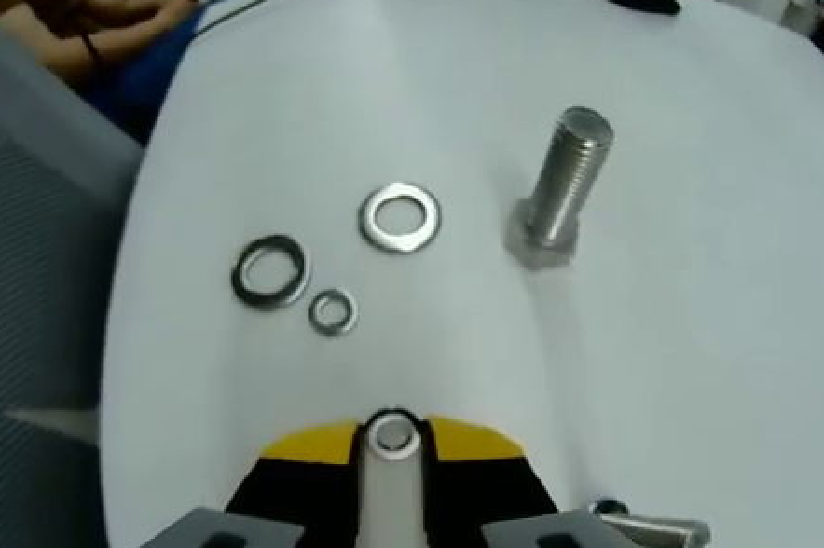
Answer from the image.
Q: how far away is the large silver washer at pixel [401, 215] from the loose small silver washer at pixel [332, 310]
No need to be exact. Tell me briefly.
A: It comes to 5 centimeters.
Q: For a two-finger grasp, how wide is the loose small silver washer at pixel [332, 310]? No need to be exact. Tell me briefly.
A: I'd put it at 2 centimeters.
